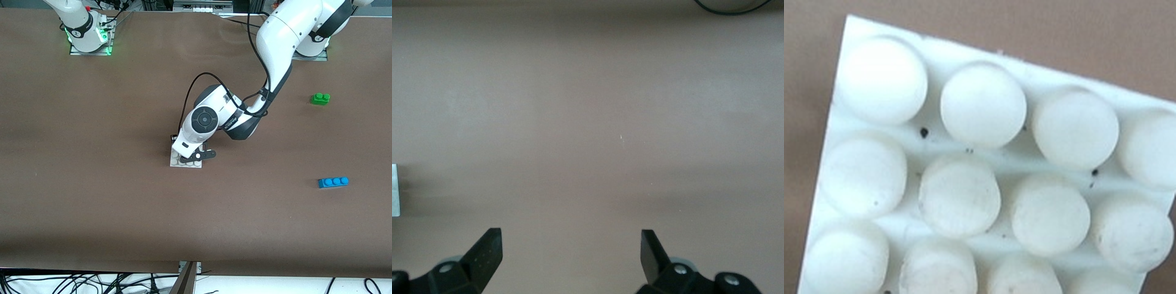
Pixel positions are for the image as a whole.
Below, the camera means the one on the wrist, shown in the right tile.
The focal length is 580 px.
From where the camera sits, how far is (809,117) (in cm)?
20.5

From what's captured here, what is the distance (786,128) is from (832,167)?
0.100ft

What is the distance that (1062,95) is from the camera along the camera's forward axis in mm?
188

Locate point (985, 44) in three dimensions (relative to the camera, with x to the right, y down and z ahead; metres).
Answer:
(0.002, -0.035, 0.202)

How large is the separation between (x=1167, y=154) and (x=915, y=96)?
86mm

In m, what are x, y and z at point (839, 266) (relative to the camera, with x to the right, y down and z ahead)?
(-0.047, 0.040, 0.192)

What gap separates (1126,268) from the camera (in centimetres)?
20.3

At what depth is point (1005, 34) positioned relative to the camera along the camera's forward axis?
0.20 m

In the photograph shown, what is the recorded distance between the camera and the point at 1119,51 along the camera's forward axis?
206 millimetres

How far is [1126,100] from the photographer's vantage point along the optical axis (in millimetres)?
203

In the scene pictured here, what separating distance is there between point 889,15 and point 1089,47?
70mm

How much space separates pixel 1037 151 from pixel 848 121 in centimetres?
6.5

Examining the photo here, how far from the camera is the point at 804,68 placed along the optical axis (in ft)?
0.66

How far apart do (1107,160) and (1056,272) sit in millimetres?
45

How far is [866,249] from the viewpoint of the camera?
0.19m

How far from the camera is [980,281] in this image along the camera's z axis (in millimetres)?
209

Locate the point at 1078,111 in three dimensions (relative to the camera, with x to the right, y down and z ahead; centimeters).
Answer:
(3.2, -1.1, 18.7)

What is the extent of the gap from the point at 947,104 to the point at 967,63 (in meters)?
0.02
